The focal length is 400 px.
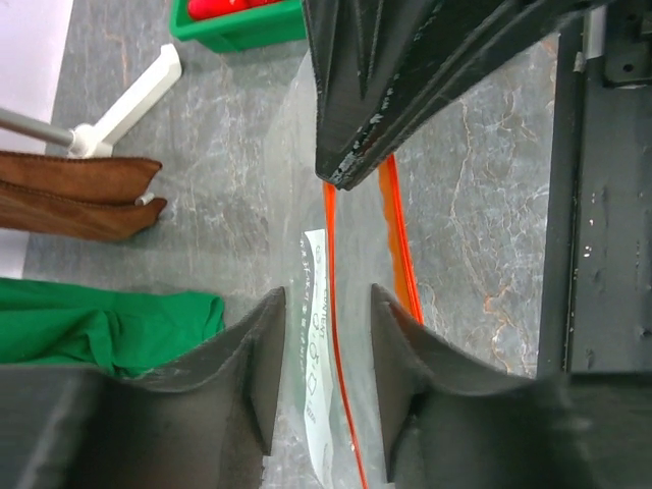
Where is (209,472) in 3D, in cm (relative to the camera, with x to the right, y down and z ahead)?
(-2.0, 3.7, 6.4)

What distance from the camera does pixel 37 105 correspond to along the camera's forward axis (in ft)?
2.039

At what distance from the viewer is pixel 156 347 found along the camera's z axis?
1.417 feet

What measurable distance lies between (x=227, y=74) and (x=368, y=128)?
42.8 cm

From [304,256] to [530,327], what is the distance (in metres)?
0.208

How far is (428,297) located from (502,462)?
0.309 metres

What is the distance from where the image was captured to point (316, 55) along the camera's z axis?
119 millimetres

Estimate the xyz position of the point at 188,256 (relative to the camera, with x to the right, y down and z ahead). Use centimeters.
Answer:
(-16.7, 1.2, 46.6)

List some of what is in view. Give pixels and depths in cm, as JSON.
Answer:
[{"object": "zip-top bag", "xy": [295, 194], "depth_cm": 41.4}]

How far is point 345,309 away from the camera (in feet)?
1.234

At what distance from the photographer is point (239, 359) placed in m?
0.083

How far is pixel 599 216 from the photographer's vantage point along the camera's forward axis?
0.299 meters

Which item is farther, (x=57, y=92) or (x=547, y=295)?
(x=57, y=92)

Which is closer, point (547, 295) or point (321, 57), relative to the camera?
point (321, 57)

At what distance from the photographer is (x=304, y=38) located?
0.435 metres

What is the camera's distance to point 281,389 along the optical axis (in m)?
0.392

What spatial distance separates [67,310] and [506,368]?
0.431 meters

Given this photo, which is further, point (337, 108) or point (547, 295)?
point (547, 295)
